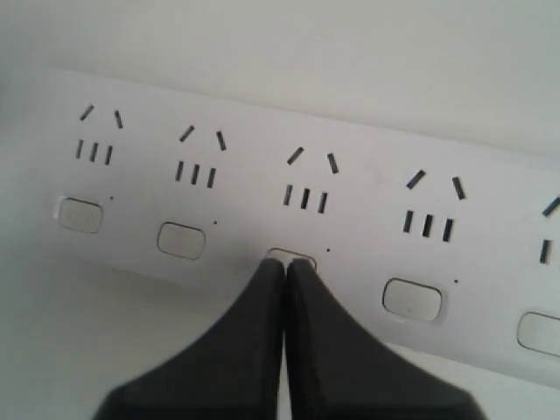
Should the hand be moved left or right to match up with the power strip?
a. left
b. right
b. right
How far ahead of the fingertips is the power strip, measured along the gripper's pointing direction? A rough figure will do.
0.03 m
